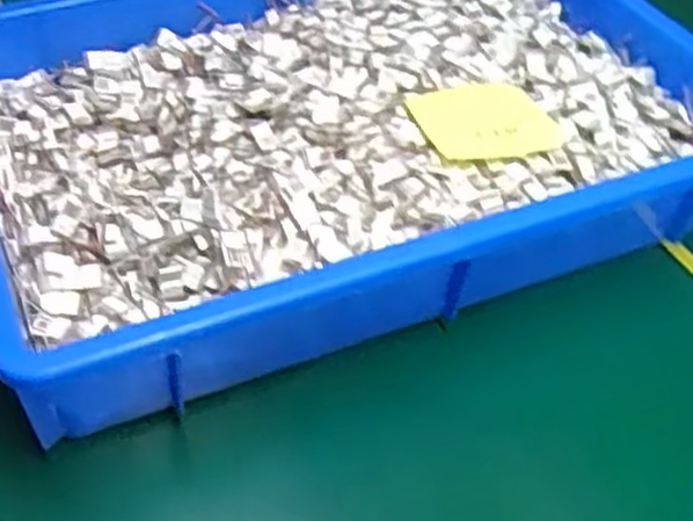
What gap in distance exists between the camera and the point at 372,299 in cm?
41.4

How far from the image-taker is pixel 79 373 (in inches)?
14.06

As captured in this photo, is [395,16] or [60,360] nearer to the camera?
[60,360]

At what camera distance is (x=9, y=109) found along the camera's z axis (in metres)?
0.517

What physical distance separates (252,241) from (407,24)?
217 millimetres

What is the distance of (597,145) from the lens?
0.515m

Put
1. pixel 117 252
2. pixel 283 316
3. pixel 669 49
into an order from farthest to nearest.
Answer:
pixel 669 49
pixel 117 252
pixel 283 316

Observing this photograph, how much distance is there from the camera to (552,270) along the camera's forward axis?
495 mm

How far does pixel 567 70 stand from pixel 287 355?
0.879ft

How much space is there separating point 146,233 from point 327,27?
0.711ft

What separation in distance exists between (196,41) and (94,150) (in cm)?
10.7

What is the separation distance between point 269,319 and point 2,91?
263 mm

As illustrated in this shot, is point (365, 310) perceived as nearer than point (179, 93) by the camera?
Yes

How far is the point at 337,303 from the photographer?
405 mm

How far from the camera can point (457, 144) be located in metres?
0.491

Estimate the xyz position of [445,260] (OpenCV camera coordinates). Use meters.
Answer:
(0.046, 0.000, 0.412)

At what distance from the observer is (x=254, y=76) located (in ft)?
1.819

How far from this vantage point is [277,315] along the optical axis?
1.282 feet

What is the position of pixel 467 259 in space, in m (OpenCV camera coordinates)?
(0.057, -0.001, 0.424)

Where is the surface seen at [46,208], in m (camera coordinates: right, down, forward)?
(-0.152, -0.026, 0.441)

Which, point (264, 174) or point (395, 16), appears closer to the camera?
point (264, 174)

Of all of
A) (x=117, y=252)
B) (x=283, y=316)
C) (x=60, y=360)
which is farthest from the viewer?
(x=117, y=252)

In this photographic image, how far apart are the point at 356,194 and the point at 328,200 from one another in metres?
0.015
